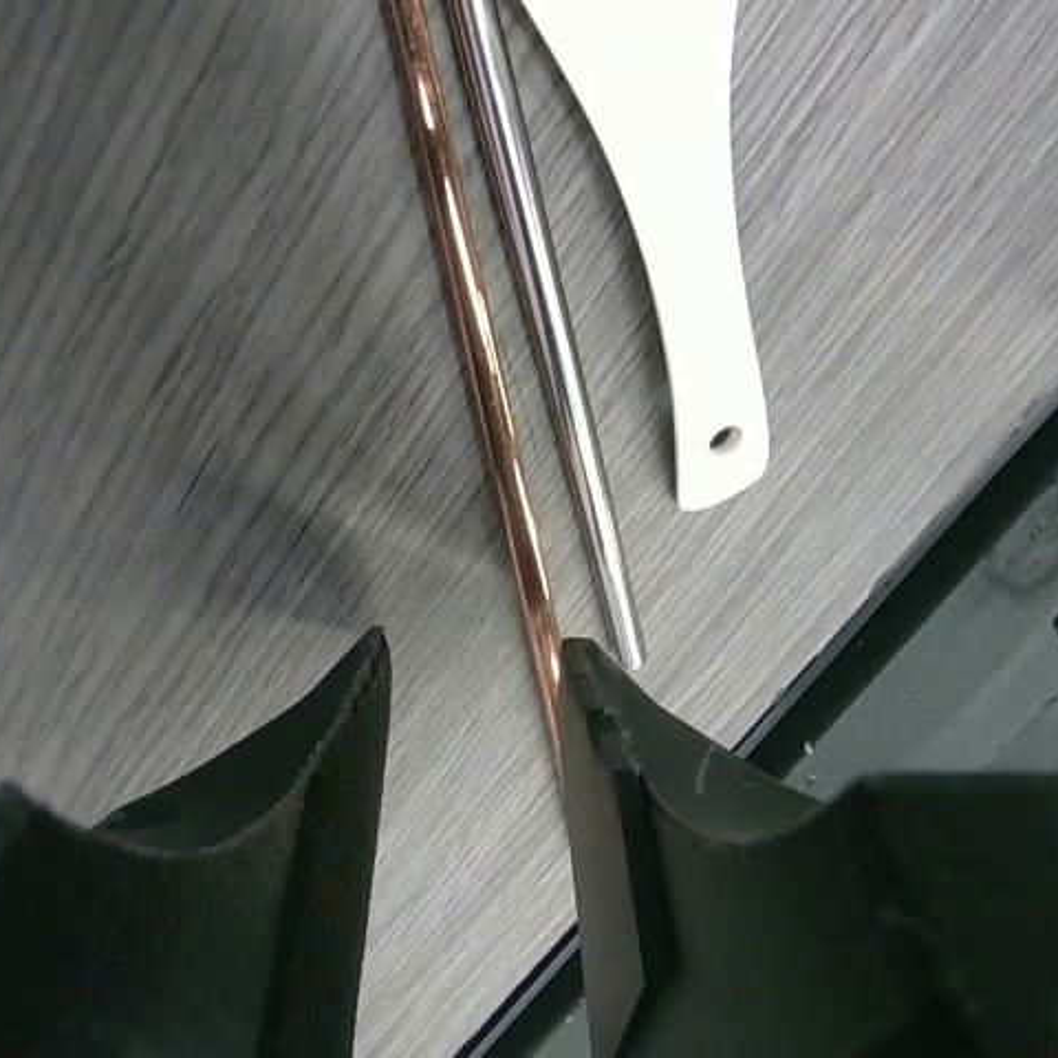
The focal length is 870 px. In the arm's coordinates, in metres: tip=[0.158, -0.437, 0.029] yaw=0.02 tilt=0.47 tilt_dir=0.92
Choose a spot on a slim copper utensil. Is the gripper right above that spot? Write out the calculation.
Slim copper utensil: at (413, 42)
Going straight down, the gripper lands at: (463, 607)
Offset right in the image ≈ -0.007 m
Offset up in the image ≈ 0.090 m
Image right, in the arm's axes = (cos(yaw), sin(yaw)) = (cos(0.02), sin(0.02)) = (1.000, 0.020)
Image up, in the arm's axes = (-sin(yaw), cos(yaw)) = (-0.020, 1.000)
Move = offset right · image right + offset up · image up = -0.007 · (1.000, 0.020) + 0.090 · (-0.020, 1.000) = (-0.009, 0.090) m
New position = tip + move = (0.158, -0.437) + (-0.009, 0.090) = (0.149, -0.347) m
Length of the move = √((-0.009)² + 0.090²) = 0.090 m
Lined up (within 0.02 m)? 0.090 ≥ 0.02, so no
